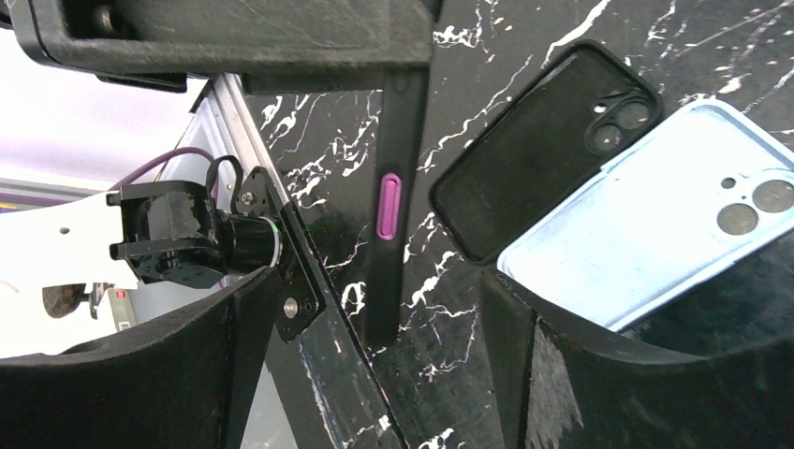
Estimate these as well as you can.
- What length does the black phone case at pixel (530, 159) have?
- 15.1 centimeters
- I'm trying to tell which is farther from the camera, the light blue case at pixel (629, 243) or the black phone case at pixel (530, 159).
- the black phone case
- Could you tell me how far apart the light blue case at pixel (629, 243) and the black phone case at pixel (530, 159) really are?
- 8.1 centimeters
